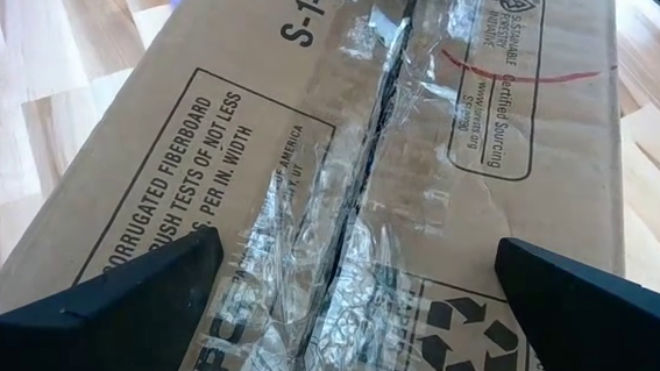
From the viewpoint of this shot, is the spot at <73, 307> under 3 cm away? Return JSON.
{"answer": false}
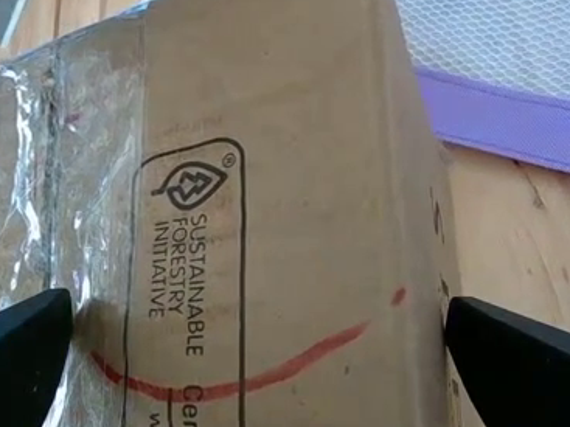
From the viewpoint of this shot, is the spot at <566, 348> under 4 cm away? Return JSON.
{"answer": false}
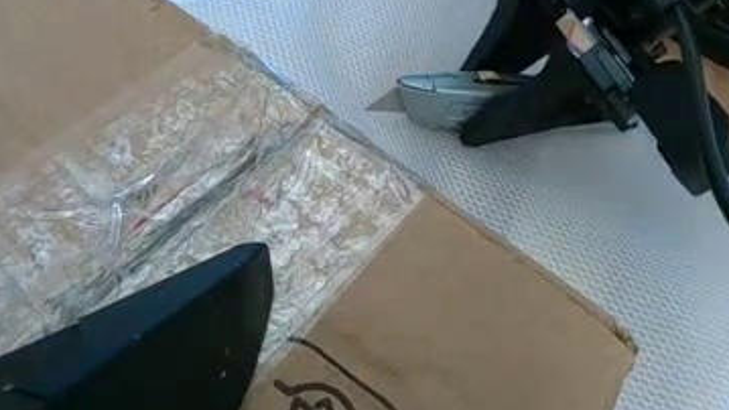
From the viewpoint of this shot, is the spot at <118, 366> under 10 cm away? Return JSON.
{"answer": true}
